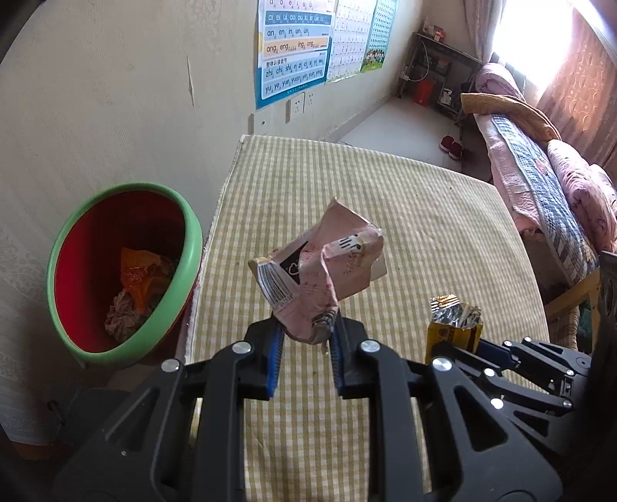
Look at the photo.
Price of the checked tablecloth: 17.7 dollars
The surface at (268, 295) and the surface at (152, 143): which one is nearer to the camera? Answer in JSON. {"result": "surface at (268, 295)"}
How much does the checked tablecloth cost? The checked tablecloth costs 17.7 dollars.
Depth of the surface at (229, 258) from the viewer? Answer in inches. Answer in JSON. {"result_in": 9.8}
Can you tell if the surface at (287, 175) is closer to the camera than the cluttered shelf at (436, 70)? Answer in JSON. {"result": true}
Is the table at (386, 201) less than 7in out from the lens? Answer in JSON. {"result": false}
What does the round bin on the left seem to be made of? It seems to be made of plastic.
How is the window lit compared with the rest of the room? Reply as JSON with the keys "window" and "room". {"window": "overexposed, bright white", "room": "dimmer, lit by daylight"}
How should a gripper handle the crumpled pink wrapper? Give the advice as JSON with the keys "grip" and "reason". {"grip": "pinch it lightly but securely between the fingers", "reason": "it is thin, crumpled and light, so it can deform or slip out"}
